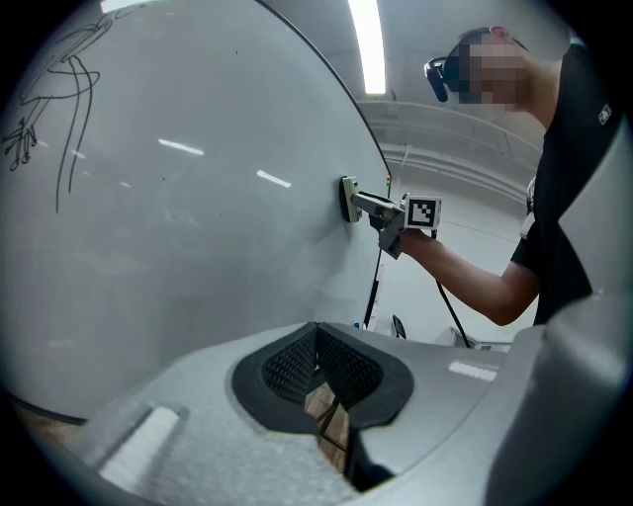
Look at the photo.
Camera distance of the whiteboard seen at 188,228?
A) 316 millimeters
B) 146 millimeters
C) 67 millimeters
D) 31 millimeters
B
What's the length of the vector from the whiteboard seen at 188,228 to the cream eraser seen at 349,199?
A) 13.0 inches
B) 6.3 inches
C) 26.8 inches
A
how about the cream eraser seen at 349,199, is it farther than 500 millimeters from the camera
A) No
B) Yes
A
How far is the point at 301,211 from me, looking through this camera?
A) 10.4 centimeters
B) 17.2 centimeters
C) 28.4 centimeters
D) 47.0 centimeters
C
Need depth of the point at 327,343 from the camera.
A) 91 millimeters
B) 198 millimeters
A
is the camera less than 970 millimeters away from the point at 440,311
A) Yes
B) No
B
